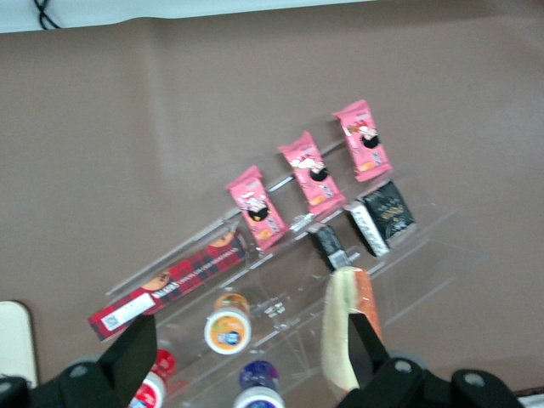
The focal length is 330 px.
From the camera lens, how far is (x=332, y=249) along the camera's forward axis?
43.4 cm

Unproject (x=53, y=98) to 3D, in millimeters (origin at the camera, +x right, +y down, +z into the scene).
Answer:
(-382, -183, 556)

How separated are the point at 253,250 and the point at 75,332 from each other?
0.340 meters

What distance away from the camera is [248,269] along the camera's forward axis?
22.38 inches

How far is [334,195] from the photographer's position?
20.46 inches

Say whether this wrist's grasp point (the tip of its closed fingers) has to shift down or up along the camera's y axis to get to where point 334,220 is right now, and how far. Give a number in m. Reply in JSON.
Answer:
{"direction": "up", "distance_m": 0.026}

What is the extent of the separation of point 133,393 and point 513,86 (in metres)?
0.736

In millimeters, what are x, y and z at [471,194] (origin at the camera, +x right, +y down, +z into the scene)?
(355, -19, 591)

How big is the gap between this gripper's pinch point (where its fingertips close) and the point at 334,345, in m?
0.249

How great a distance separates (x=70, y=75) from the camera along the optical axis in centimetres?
55.7

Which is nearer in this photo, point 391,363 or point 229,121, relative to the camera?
point 391,363

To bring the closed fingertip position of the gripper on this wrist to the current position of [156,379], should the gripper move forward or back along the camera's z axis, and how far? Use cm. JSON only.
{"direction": "forward", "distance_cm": 25.4}

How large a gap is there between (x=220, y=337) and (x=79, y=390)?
33.3 cm

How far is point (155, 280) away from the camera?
455 mm

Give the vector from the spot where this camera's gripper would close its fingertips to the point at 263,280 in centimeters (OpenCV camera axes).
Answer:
(-1.1, 8.0, 41.7)

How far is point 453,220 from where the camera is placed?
1.937 feet

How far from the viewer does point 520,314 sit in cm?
59.8

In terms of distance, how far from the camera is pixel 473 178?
591 mm

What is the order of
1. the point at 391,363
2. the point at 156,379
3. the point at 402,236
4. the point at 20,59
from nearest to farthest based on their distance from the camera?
the point at 391,363 < the point at 156,379 < the point at 402,236 < the point at 20,59

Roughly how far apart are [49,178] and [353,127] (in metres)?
0.516

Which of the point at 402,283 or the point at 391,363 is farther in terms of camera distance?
the point at 402,283

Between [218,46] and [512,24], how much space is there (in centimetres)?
53.4

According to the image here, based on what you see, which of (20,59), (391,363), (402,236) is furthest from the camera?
(20,59)

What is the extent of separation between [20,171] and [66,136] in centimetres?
9.8

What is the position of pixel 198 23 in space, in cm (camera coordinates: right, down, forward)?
(-13.4, -31.5, 56.6)

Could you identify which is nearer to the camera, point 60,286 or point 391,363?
point 391,363

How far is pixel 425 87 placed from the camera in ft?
1.917
